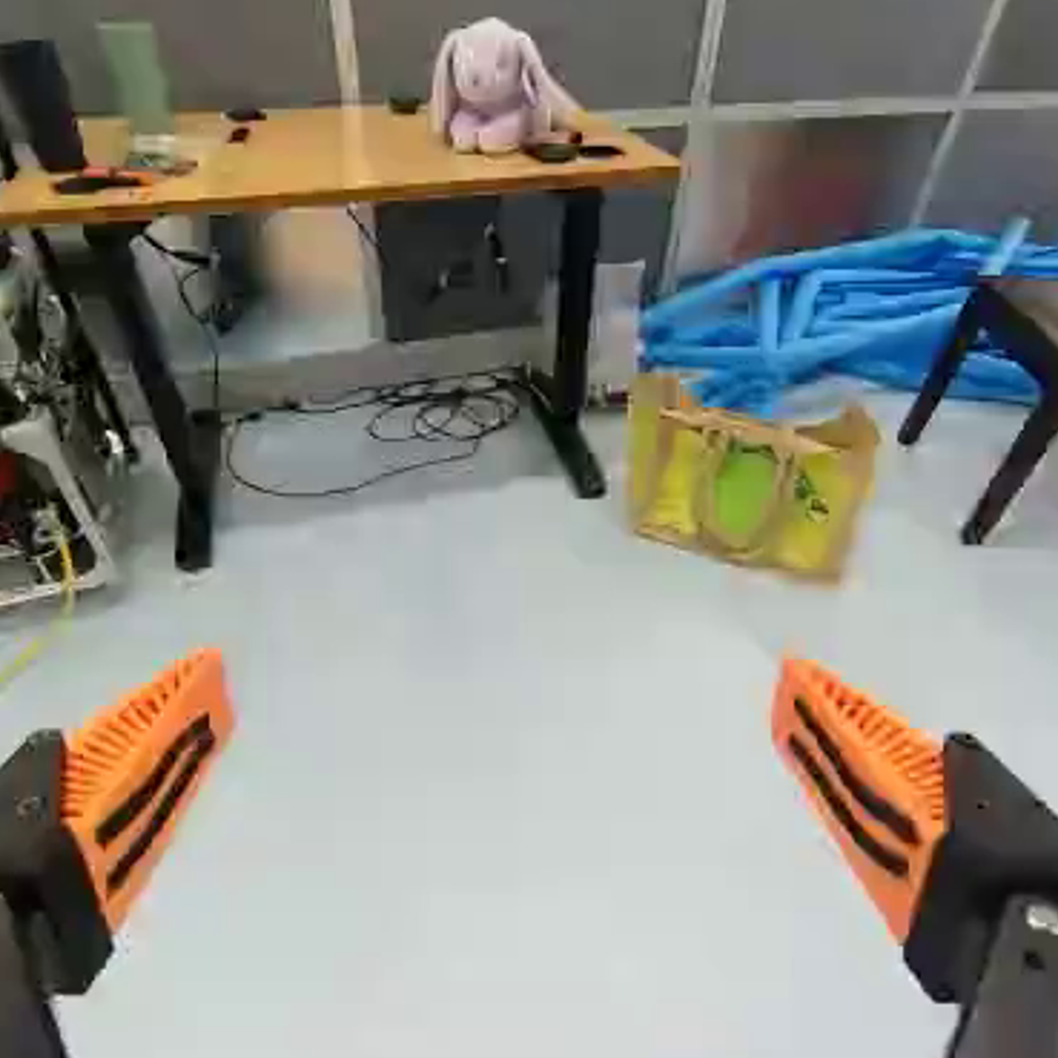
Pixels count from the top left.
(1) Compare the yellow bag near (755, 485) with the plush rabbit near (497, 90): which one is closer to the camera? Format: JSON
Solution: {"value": "plush rabbit"}
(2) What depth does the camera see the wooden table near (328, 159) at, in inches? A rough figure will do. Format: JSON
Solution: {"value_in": 45}
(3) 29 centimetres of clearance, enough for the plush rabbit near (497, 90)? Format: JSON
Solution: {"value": true}
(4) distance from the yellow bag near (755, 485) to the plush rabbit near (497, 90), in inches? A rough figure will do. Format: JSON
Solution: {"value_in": 34}
